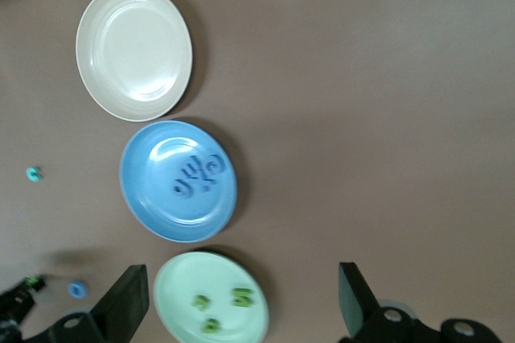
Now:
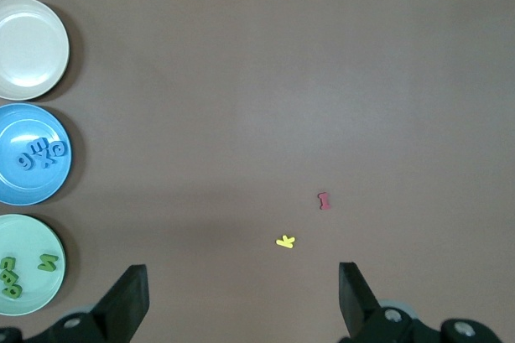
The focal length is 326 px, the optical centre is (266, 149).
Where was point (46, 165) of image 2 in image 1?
[206, 188]
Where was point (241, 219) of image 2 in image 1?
[493, 204]
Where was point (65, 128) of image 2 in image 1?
[214, 138]
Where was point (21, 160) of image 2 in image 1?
[177, 189]
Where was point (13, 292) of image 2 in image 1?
[215, 331]
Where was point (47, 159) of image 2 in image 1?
[205, 181]
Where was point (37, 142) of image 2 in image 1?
[187, 163]
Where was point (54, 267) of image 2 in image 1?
[250, 302]
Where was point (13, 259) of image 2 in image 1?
[203, 297]
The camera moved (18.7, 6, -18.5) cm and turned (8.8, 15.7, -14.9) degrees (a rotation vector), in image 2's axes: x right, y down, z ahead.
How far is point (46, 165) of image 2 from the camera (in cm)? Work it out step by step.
In image 1: (206, 188)
Lens distortion: small
Without the rotation = (206, 188) rotated by (-8.8, -15.7, 14.9) degrees = (87, 215)
Shift in y = 215 - 165 = 50 px
Pixels from centre = 215 - 149 = 66 px
Depth = (focal length * move down - pixels from centre * move ahead) / shift = (326 * 6 - 66 * (-18.5)) / 50 = (1956 - (-1221)) / 50 = 3177 / 50 = 63.5 cm
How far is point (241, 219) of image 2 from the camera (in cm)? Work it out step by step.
In image 1: (493, 204)
Lens distortion: small
Without the rotation = (493, 204) rotated by (-8.8, -15.7, 14.9) degrees = (362, 288)
Shift in x = 362 - 241 = 121 px
Pixels from centre = 362 - 266 = 96 px
Depth = (focal length * move right - pixels from centre * move ahead) / shift = (326 * 18.7 - 96 * (-18.5)) / 121 = (6096.2 - (-1776)) / 121 = 7872.2 / 121 = 65.1 cm
